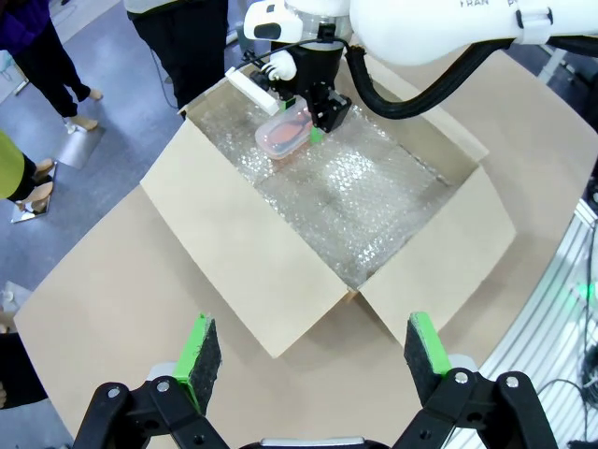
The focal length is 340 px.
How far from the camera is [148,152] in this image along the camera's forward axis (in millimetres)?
1660

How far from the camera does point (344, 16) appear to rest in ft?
1.06

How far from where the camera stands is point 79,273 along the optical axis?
1.640 feet

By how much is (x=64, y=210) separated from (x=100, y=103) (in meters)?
0.76

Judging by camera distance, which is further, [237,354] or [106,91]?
[106,91]

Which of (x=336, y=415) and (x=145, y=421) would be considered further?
(x=336, y=415)

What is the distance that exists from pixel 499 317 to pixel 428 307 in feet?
0.53

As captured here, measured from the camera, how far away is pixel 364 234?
488 mm

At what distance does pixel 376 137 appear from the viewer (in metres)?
0.55

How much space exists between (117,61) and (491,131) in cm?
241.5

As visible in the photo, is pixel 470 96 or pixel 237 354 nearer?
pixel 237 354

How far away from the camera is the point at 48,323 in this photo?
471 millimetres

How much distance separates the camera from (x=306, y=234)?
48.9 centimetres

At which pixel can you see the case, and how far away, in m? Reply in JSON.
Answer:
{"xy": [285, 131], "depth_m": 0.505}

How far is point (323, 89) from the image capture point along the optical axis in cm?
41.3

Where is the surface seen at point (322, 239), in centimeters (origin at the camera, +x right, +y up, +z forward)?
(3.4, -1.4, 48.6)

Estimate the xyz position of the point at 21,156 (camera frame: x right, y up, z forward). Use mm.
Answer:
(-1462, 386, 1331)

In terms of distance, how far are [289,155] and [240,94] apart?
13.5 centimetres
